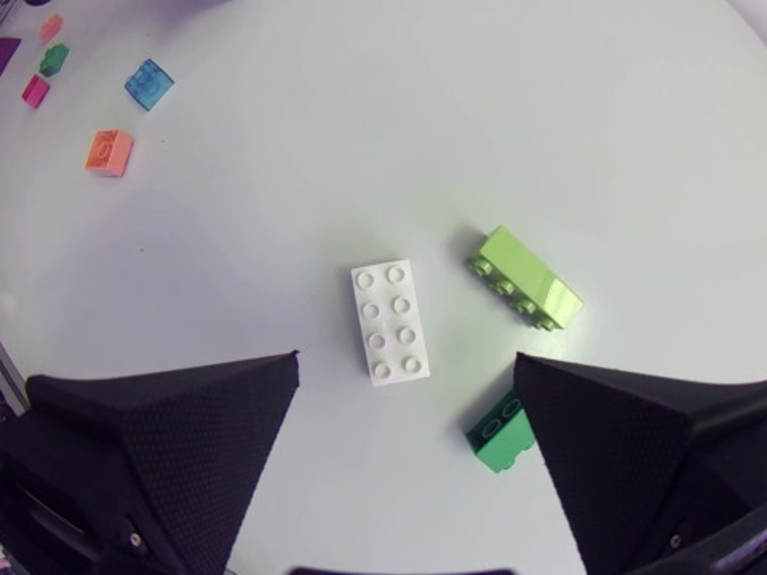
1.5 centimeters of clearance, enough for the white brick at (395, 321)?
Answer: No.
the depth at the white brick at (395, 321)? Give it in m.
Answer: Around 0.187 meters.
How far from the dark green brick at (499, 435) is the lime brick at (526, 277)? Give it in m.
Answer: That's roughly 0.084 meters.
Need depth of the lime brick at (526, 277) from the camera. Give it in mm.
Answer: 180 millimeters from the camera.
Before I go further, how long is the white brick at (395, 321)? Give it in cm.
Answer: 6.2 centimeters, roughly.
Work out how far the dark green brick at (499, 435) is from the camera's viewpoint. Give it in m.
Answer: About 0.171 meters from the camera.
